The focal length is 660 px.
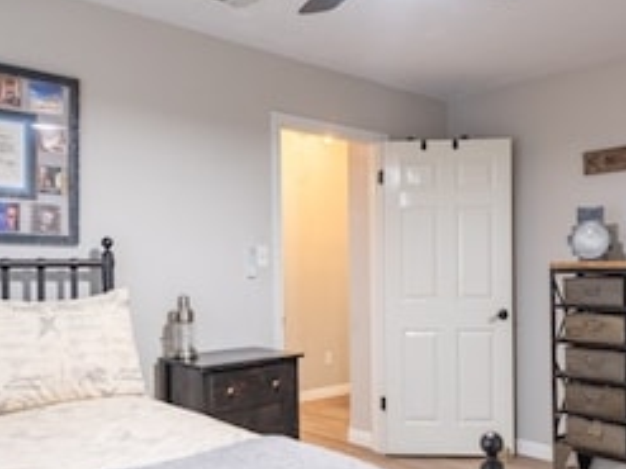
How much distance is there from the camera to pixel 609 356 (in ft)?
11.5

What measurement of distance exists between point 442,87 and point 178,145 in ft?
6.73

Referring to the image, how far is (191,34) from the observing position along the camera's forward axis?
3.57 m

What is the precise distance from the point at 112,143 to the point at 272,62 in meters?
1.12

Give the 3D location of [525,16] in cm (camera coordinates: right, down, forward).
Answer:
(108, -108, 334)

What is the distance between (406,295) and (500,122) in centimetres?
136

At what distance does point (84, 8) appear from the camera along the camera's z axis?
322 cm

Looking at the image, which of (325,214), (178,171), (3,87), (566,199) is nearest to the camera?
(3,87)

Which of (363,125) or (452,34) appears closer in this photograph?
(452,34)

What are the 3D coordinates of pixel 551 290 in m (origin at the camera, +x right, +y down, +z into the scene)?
(1.42, 0.34, 3.85)

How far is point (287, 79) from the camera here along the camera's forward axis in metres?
3.98

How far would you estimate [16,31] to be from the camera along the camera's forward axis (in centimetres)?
301

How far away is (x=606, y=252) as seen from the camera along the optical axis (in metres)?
3.86

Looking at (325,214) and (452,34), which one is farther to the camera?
(325,214)

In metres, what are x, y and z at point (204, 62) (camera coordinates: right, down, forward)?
(-0.57, -0.91, 3.61)

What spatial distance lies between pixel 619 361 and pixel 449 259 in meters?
1.30

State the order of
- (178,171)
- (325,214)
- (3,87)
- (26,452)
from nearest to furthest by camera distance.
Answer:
1. (26,452)
2. (3,87)
3. (178,171)
4. (325,214)

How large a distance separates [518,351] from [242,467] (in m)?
3.19

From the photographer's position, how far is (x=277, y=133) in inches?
154

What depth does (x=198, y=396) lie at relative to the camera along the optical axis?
9.82 feet

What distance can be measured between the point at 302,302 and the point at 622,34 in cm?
362

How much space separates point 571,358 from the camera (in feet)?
12.0

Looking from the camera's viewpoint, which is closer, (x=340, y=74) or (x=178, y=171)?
(x=178, y=171)
